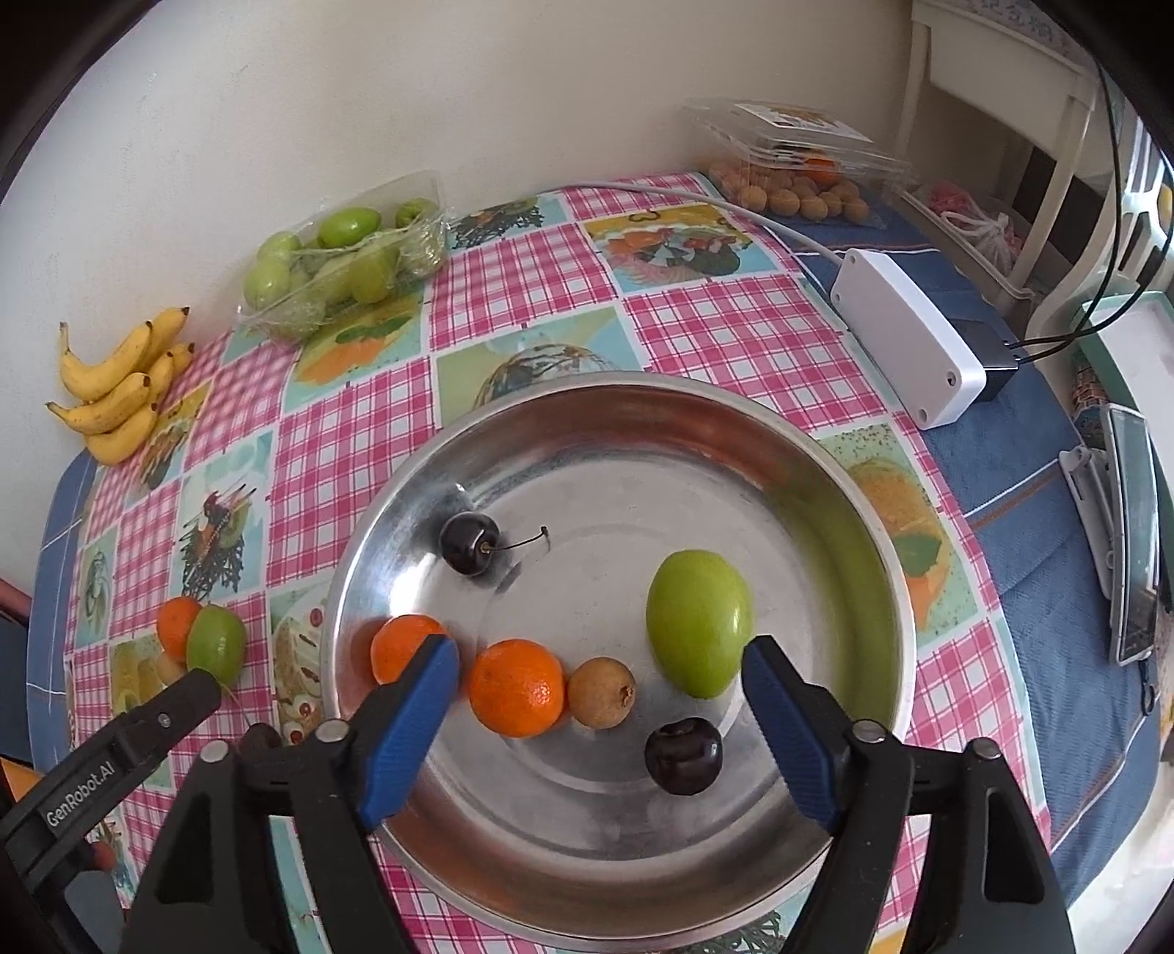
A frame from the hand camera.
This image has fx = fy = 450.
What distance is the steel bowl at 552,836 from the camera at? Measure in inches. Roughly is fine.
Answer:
Depth: 6 inches.
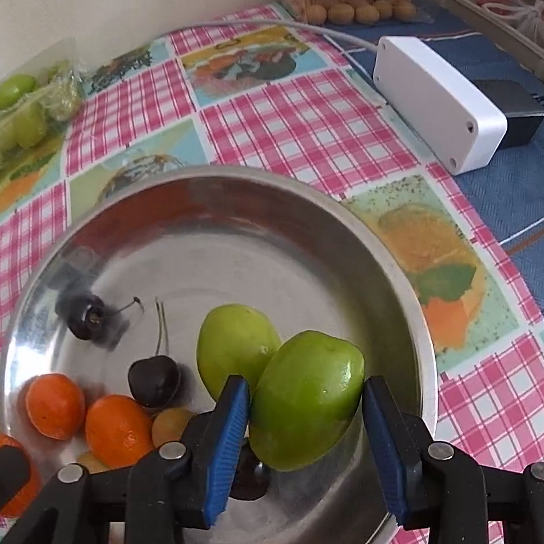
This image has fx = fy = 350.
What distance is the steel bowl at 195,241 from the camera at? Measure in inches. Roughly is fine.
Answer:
Depth: 8 inches.
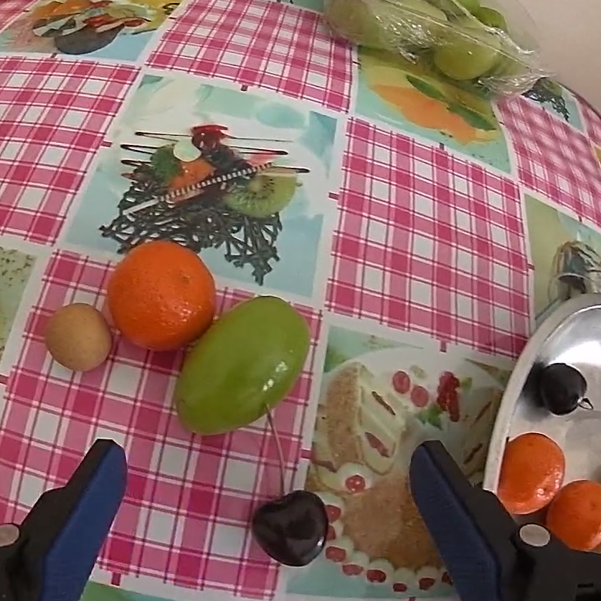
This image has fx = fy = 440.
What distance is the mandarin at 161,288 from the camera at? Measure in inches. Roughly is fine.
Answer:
Depth: 6 inches.
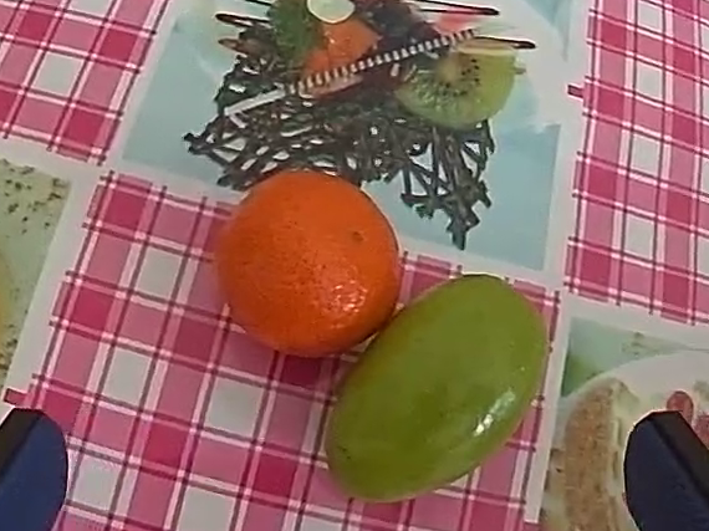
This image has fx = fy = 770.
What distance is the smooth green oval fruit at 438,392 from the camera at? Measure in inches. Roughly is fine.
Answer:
Depth: 6 inches.
